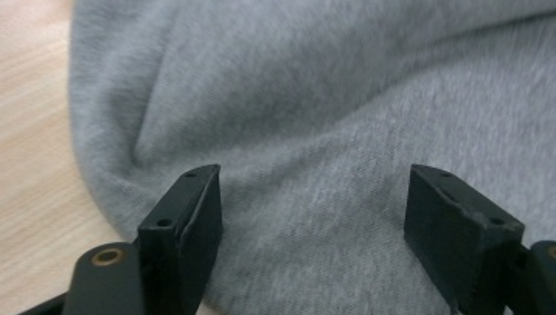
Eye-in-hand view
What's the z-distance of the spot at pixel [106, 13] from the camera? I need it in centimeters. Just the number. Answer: 14.5
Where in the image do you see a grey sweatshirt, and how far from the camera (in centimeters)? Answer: [364, 101], 11.3 cm
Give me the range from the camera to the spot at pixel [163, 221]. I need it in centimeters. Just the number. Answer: 6.7
